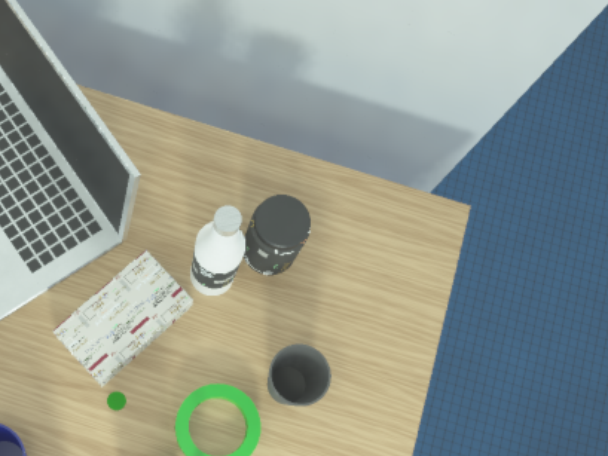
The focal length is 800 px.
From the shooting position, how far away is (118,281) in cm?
100.6

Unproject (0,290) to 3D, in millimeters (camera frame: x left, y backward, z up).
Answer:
(397, -1003, -80)

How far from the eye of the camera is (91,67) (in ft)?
4.518

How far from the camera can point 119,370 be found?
3.295 feet

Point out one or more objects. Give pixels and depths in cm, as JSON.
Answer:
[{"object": "box", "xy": [124, 318], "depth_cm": 99.3}]

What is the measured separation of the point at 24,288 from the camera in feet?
3.312

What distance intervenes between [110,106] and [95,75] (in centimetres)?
30.3

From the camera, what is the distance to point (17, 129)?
107.7 centimetres

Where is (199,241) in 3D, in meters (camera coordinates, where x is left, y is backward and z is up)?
(0.122, -0.931, -0.015)

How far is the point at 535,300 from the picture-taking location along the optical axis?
6.637 ft

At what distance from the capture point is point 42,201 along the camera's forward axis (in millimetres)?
1051

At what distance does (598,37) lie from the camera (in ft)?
7.533
